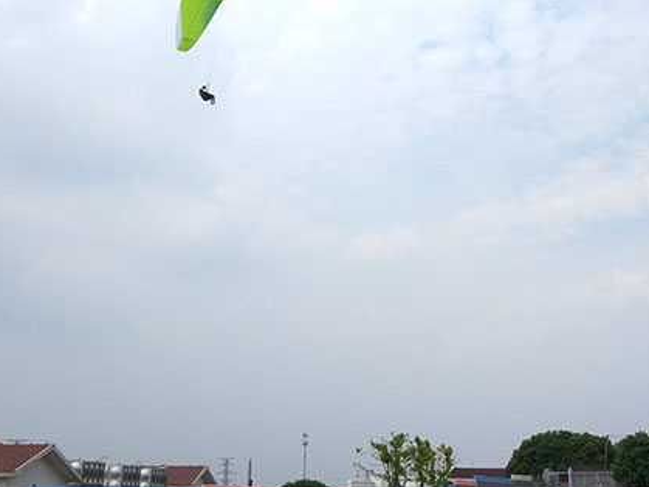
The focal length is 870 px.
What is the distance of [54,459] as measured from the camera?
3533cm

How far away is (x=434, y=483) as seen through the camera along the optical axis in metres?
21.0

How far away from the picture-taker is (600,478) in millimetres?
52540

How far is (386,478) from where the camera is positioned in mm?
20654
